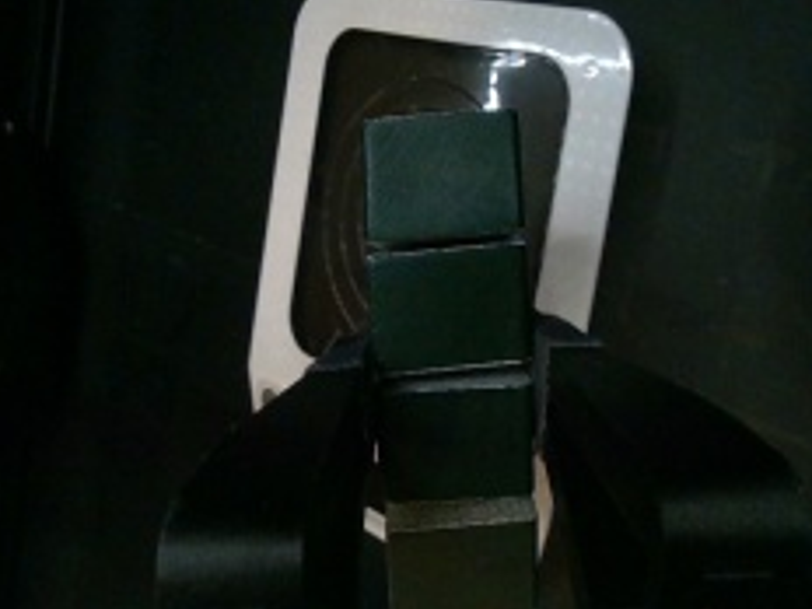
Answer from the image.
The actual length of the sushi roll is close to 3.5cm.
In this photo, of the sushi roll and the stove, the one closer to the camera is the sushi roll.
